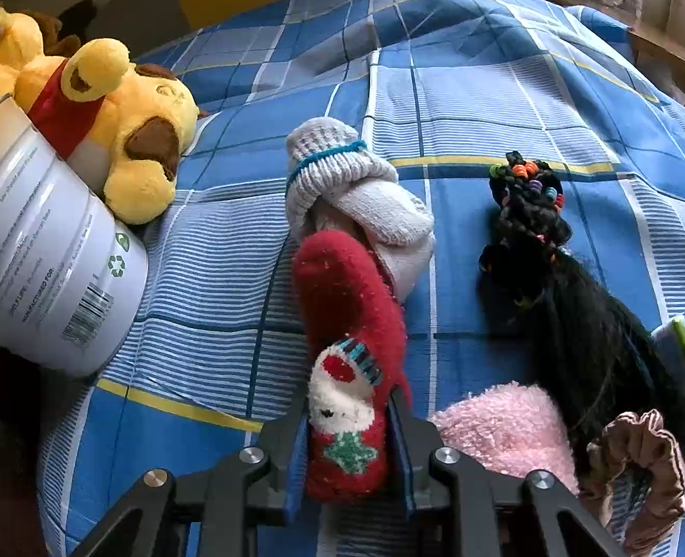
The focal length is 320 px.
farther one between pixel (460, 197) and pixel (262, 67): pixel (262, 67)
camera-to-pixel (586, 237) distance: 14 cm
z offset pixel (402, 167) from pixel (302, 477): 11 cm
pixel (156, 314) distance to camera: 17 cm
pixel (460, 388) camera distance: 12 cm
